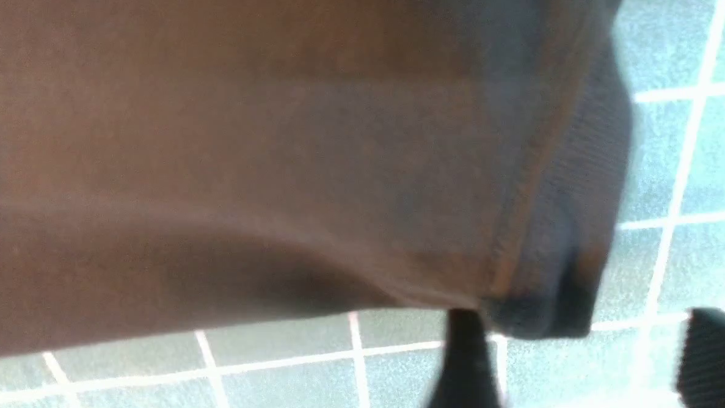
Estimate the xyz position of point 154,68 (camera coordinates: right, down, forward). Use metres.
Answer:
(-0.046, -0.030, 0.126)

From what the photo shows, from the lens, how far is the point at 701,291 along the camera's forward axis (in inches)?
6.86

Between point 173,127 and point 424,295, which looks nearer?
point 173,127

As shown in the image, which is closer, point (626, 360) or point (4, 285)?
point (4, 285)

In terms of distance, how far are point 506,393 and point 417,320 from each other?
5.2 centimetres

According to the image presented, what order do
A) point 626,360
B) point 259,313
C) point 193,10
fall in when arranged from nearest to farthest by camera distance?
1. point 193,10
2. point 259,313
3. point 626,360

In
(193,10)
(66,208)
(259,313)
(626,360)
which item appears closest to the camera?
(193,10)

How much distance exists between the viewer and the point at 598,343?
0.19 m

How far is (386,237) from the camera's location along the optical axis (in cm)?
15.2

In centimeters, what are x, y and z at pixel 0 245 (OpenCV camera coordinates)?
(-9.5, 1.1, 14.9)

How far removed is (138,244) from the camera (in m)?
0.15

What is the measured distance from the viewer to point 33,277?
154mm

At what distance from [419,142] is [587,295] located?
0.08 m

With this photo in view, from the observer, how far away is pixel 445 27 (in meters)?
0.12

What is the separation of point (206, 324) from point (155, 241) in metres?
0.03

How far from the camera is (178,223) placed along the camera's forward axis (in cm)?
14.7

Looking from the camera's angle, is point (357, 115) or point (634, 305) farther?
point (634, 305)

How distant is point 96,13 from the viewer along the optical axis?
0.12m

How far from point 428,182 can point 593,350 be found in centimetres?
9.4

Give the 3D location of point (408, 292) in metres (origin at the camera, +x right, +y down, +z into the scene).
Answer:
(0.014, 0.026, 0.162)

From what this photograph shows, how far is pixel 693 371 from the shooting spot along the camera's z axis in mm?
99

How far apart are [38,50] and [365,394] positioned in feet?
0.45

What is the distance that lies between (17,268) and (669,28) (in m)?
0.18
